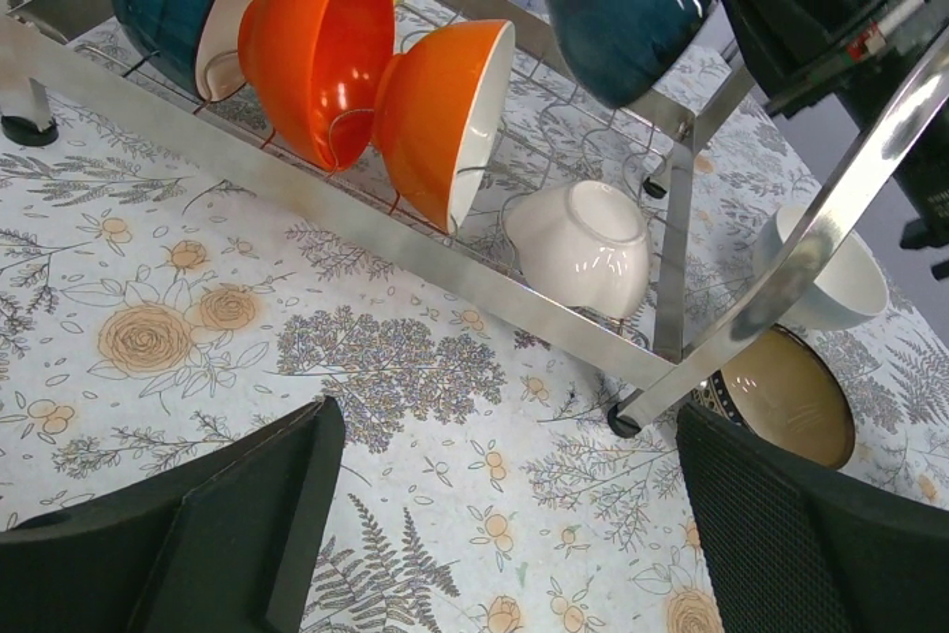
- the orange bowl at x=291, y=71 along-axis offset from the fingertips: 18.8 centimeters
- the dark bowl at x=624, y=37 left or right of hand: right
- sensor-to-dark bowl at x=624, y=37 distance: 30.0 centimeters
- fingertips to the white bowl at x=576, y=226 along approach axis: 17.6 centimeters
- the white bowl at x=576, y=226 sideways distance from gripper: 3.7 centimeters right
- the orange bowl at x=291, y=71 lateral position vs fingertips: 10.2 centimeters left
